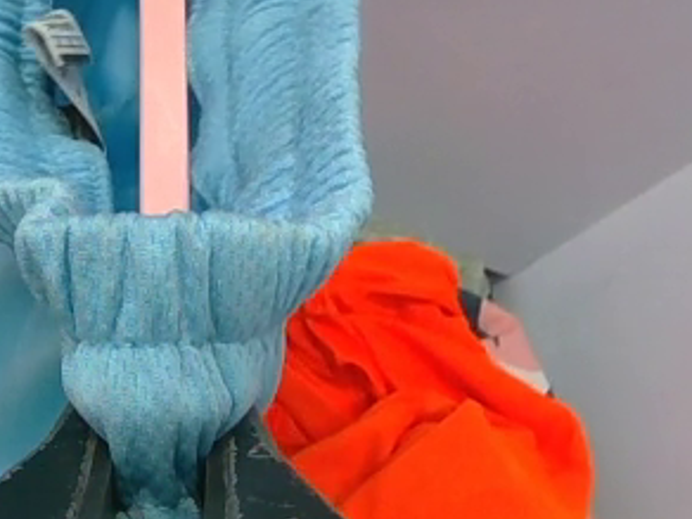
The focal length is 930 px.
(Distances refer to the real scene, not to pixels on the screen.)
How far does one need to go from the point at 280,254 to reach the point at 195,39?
53 millimetres

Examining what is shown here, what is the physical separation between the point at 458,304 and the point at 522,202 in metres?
0.170

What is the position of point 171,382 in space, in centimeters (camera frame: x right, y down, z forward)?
(-2.0, 1.4, 10.5)

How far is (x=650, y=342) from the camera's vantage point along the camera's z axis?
0.783 m

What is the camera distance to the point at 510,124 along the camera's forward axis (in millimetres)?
772

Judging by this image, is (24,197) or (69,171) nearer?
(24,197)

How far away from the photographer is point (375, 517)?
0.489 meters

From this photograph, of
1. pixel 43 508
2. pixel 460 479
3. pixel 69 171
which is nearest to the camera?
pixel 43 508

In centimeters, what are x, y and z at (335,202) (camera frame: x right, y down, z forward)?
(-0.2, -0.8, 12.8)

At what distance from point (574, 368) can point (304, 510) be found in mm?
777

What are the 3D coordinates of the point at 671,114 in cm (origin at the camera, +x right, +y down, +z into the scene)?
(25.0, -11.2, 76.3)

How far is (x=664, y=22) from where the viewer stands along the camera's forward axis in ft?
2.259

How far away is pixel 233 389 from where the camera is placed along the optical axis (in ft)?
0.358

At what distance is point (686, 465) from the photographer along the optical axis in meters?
0.722

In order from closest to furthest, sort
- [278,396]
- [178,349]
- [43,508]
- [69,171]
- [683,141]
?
1. [43,508]
2. [178,349]
3. [69,171]
4. [278,396]
5. [683,141]

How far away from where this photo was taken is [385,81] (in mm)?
731

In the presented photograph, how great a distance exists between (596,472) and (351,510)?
13.92 inches

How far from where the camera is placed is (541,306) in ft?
2.940

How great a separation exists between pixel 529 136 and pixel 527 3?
136 millimetres

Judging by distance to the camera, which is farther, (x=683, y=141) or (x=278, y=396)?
(x=683, y=141)

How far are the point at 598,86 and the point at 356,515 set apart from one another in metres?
0.407

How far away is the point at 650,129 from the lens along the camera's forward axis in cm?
77.5

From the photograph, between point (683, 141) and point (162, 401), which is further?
point (683, 141)
